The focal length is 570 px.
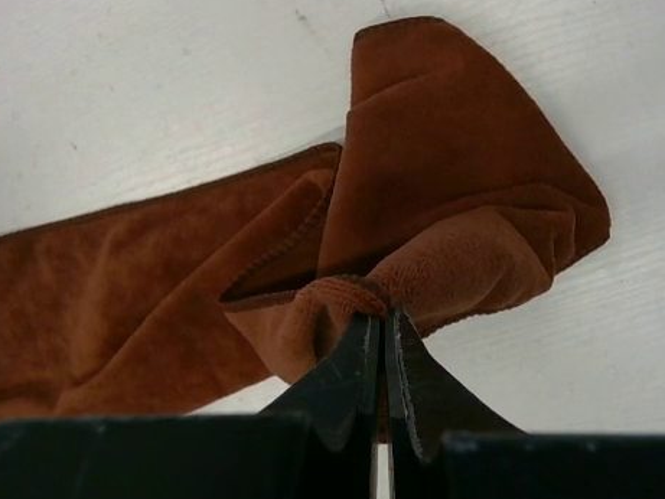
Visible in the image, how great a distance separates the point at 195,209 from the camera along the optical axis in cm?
32.2

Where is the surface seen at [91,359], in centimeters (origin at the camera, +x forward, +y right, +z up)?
(35.1, -14.3, -6.6)

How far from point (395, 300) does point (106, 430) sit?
0.123 meters

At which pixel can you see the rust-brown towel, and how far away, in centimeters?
[449, 173], 26.6 centimeters

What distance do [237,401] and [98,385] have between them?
0.262ft

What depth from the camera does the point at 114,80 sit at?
322 millimetres

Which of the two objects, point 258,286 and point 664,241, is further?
point 258,286

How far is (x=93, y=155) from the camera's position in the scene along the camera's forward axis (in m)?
0.337

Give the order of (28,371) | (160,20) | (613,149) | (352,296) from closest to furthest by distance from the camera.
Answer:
(352,296), (613,149), (160,20), (28,371)

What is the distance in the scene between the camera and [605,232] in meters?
0.264

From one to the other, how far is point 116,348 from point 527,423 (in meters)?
0.240

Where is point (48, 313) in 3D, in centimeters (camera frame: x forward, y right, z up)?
(37.0, -17.6, -4.0)

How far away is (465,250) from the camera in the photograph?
19.2 centimetres

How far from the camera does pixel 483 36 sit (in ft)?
0.868

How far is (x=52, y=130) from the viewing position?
1.117ft

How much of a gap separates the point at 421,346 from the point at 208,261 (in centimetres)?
22.2

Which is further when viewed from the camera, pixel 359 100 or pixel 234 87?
pixel 234 87

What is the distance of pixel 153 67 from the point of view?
31.4 cm
